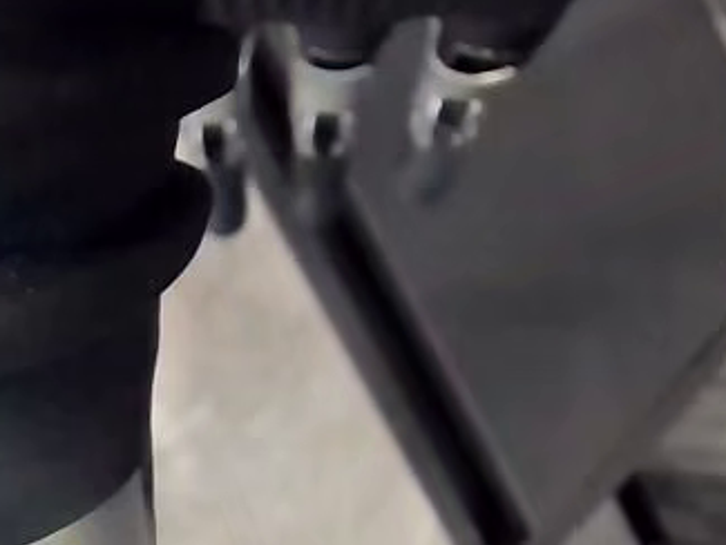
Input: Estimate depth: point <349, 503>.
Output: About 28.5 centimetres from the camera.
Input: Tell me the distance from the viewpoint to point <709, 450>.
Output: That's 96.5 centimetres.
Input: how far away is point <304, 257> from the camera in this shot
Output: Approximately 28.4 centimetres.
